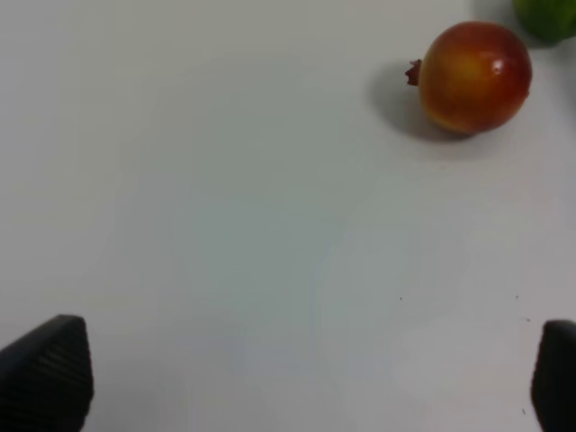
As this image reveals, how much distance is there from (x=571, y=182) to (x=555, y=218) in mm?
38

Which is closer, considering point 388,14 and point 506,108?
point 506,108

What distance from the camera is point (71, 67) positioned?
48.9 cm

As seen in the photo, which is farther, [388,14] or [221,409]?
[388,14]

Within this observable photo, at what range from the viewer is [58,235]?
412mm

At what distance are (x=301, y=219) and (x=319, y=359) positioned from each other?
10.7 cm

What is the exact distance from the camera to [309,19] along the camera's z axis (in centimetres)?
50.8

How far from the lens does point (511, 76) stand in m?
0.391

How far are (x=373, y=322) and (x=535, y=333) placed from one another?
102 millimetres

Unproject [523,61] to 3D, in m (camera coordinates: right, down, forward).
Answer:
(0.168, -0.108, 0.394)

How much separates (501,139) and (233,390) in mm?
286

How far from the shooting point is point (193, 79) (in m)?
0.478

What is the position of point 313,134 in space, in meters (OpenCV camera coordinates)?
(0.022, -0.064, 0.448)

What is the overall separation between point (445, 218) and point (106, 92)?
0.300 metres

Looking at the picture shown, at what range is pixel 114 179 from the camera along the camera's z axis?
434mm

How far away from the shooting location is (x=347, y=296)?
37.6 centimetres

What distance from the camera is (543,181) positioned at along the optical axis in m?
0.422

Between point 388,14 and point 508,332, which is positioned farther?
point 388,14

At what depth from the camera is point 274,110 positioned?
46.1cm

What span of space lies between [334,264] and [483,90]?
162 mm

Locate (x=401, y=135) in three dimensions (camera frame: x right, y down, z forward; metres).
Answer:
(0.094, -0.063, 0.447)
